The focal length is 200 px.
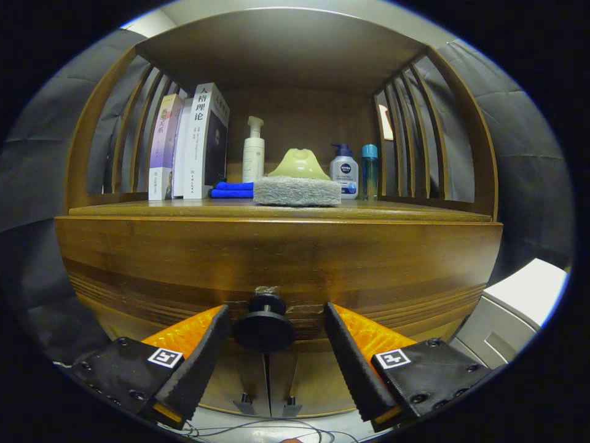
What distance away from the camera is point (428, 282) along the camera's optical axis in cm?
15.4

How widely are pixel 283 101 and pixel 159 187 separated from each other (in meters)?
0.409

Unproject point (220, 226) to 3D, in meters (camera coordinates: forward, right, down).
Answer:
(0.135, -0.052, 0.003)

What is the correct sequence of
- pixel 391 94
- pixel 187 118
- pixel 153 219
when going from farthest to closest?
1. pixel 391 94
2. pixel 187 118
3. pixel 153 219

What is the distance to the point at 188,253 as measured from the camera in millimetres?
136

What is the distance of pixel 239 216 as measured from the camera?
14.2 centimetres

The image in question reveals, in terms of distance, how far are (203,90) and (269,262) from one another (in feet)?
1.237

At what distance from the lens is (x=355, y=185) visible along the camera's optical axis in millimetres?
416

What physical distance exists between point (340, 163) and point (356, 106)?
0.857 ft

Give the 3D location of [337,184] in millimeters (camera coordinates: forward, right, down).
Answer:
(155, 33, -34)

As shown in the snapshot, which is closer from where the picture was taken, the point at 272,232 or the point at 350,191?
the point at 272,232

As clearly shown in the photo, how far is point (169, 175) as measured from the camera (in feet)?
0.977

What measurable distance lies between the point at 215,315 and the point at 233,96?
1.926ft

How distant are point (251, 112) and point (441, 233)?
1.705 feet

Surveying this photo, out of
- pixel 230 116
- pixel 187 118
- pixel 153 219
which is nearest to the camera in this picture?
pixel 153 219

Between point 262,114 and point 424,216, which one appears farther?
point 262,114

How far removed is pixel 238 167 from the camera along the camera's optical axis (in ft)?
1.539

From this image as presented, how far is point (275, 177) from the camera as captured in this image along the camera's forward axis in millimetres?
150

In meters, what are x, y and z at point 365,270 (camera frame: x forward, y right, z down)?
(0.147, 0.056, 0.043)

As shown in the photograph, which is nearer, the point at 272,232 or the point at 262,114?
the point at 272,232

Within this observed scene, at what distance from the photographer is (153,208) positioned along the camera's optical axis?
0.140 m

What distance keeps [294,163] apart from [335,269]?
0.100 metres

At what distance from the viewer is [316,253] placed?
14.2cm
